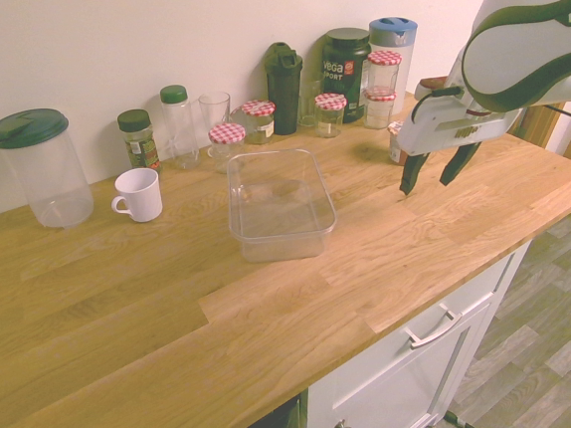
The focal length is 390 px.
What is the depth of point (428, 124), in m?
0.529
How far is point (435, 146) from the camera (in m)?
0.571
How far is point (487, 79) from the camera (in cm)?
39.1
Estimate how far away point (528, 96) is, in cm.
37.4
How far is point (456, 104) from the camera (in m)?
0.531
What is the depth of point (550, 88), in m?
0.370
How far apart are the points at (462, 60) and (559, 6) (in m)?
0.180
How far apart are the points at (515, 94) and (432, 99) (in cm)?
14.6
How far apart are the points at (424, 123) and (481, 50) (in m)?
0.145
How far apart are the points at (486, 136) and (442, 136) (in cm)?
10.0
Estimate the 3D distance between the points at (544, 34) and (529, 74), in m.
0.034
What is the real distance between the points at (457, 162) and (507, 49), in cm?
30.9
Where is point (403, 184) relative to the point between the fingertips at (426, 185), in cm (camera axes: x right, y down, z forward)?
-4.6, -0.1, -1.8
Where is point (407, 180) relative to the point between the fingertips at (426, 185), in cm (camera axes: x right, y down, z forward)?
-4.5, -0.8, -3.3
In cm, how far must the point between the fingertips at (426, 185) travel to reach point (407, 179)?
5.7
